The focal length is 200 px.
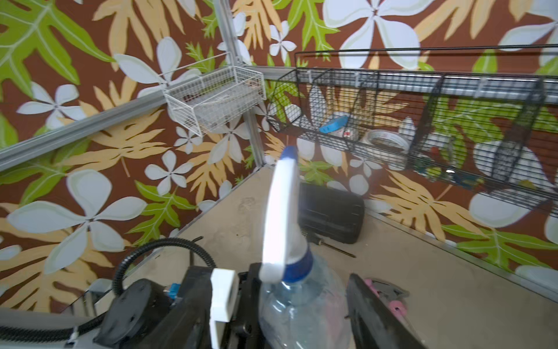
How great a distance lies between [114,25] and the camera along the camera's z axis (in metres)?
0.464

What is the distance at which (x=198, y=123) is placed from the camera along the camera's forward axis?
0.509 meters

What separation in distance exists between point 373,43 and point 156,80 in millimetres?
568

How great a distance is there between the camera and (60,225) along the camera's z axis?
0.499m

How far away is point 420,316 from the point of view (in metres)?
0.420

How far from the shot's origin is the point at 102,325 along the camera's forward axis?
0.212 m

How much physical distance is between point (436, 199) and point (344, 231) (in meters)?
0.242

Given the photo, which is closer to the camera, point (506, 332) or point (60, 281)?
point (506, 332)

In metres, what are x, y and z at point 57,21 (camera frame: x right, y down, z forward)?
(-0.453, -0.292, 0.402)

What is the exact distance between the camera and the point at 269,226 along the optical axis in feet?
0.397

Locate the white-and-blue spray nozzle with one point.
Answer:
(280, 217)

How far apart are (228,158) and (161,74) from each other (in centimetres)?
36.2

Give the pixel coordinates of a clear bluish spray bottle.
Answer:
(302, 308)

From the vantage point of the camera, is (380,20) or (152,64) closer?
(380,20)

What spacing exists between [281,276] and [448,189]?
1.772 ft

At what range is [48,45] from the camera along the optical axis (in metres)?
0.401

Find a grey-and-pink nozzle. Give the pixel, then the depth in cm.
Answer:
(389,294), 44.5 cm

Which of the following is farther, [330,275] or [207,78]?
[207,78]

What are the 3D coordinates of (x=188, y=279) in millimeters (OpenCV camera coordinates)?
(-80, 88, 177)

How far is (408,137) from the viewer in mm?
462
